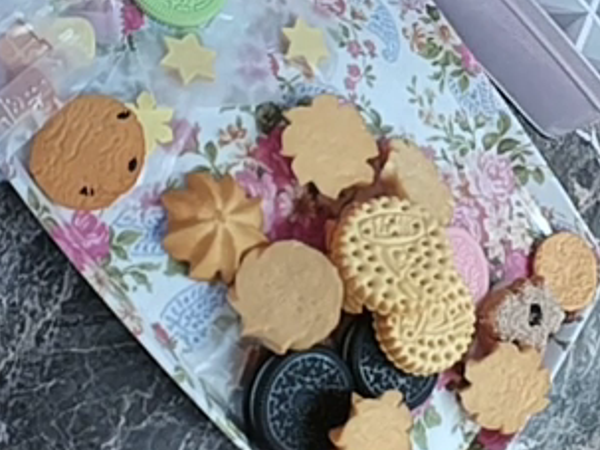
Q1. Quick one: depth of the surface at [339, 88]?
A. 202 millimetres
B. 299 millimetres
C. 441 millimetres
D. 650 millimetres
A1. B. 299 millimetres

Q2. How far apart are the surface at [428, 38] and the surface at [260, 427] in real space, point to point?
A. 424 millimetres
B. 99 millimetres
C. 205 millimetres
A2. C. 205 millimetres

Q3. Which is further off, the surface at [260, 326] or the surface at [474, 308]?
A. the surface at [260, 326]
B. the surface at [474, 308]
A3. B. the surface at [474, 308]

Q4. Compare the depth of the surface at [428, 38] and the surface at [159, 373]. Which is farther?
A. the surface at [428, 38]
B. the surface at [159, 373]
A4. A. the surface at [428, 38]

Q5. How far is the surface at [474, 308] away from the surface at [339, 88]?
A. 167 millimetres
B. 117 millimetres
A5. B. 117 millimetres

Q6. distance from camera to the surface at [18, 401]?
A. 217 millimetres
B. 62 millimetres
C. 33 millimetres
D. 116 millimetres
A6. A. 217 millimetres

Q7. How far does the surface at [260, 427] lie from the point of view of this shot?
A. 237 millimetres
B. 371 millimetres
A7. A. 237 millimetres

